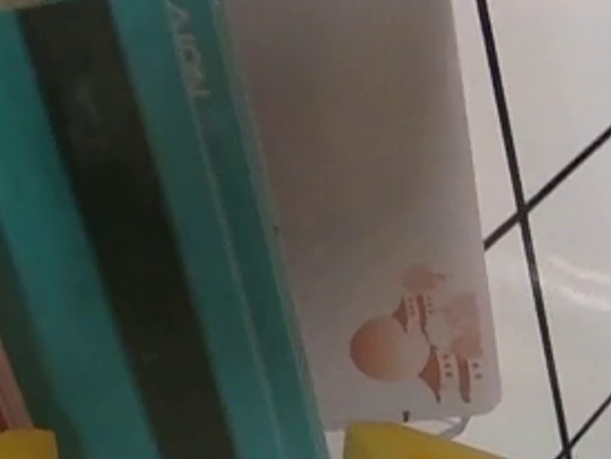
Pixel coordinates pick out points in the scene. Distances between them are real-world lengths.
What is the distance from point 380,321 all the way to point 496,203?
13.0 centimetres

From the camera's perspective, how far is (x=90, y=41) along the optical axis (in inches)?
3.94

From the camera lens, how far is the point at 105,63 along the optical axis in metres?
0.102

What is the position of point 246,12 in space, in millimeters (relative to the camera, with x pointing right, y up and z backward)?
(-8, 29, -115)

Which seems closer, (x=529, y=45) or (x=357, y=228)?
(x=357, y=228)

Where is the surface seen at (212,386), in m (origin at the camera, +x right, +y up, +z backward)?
(-0.013, -0.022, -0.124)

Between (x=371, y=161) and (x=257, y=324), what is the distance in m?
0.029

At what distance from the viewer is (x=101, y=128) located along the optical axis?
10.5cm

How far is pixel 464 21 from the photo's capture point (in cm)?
23.3

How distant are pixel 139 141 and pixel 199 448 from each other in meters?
0.049

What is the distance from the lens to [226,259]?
0.376ft

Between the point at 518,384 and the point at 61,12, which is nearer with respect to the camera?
the point at 61,12

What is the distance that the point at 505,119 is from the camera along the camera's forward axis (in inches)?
10.04

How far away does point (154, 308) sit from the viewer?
0.384ft

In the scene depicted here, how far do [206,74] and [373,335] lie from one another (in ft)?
0.187

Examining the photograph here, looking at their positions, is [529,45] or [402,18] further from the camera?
[529,45]

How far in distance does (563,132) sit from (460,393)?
149mm

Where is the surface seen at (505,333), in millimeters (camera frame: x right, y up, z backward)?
(59, -31, -281)

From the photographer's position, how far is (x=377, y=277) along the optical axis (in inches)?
5.41

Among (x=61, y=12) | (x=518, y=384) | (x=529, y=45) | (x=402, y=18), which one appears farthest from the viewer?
(x=518, y=384)

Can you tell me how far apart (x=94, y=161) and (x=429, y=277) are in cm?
5.7

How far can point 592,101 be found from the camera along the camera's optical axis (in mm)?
283

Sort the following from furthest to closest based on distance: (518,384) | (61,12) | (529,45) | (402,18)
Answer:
1. (518,384)
2. (529,45)
3. (402,18)
4. (61,12)
